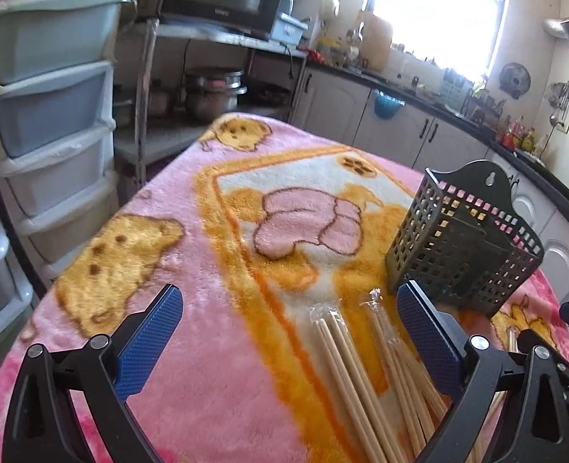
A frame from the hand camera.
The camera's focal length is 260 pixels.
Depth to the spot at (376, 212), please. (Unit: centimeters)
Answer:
38.8 centimeters or so.
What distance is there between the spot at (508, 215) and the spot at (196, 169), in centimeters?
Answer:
Estimated: 44.2 centimeters.
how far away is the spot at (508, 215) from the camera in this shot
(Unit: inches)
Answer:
Roughly 9.8 inches.
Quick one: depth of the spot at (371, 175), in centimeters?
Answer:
The camera is 50.6 centimeters from the spot at (371, 175).
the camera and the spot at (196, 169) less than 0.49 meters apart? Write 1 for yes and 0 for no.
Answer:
1
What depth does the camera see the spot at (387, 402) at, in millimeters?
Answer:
Close to 166 millimeters.
